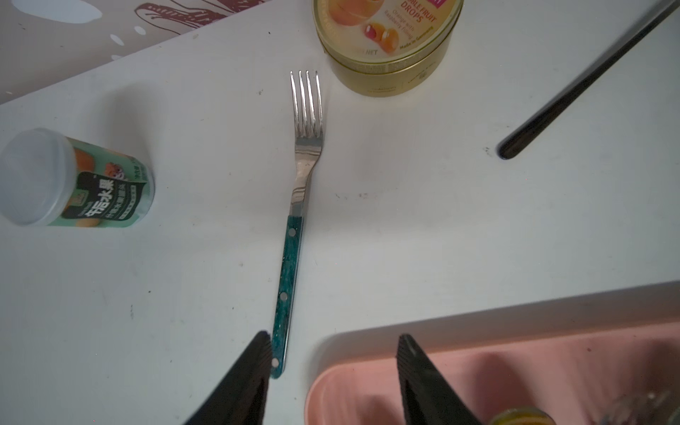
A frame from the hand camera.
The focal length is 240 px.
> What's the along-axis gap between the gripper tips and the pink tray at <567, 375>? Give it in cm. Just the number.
2.3
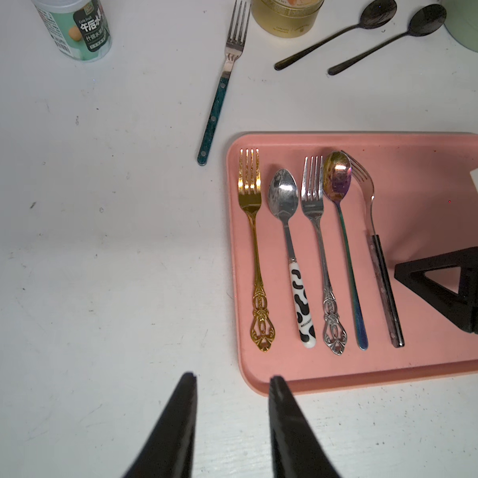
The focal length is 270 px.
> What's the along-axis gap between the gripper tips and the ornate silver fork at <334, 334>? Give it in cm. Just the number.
15.0
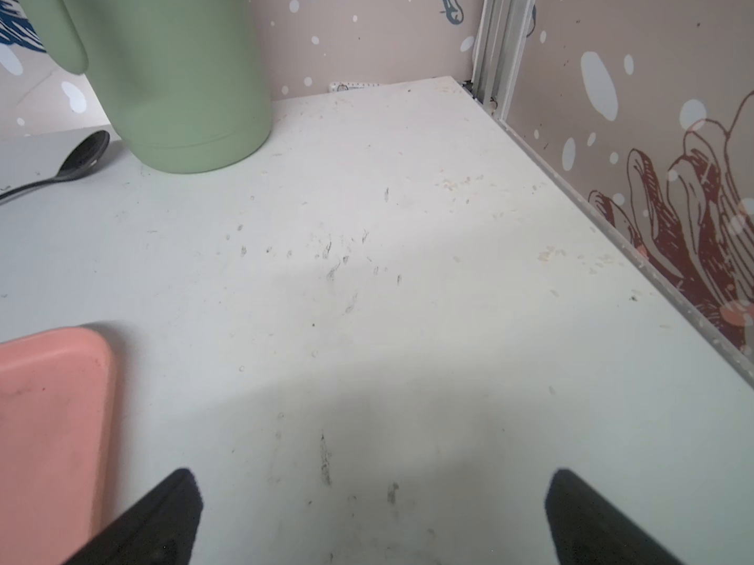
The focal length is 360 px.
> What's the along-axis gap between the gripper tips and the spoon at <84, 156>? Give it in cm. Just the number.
26.2
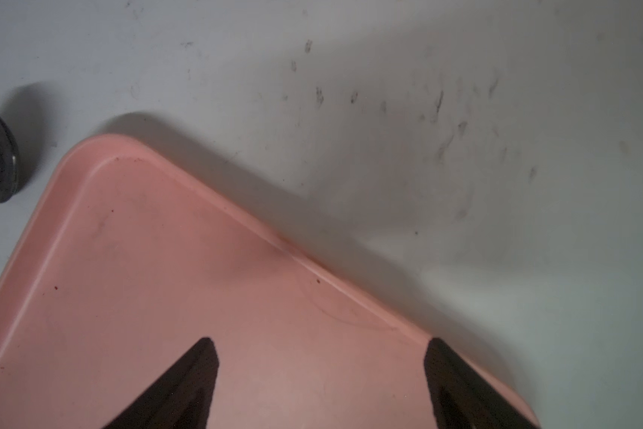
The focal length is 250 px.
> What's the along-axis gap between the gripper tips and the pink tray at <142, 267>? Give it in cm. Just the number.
4.6
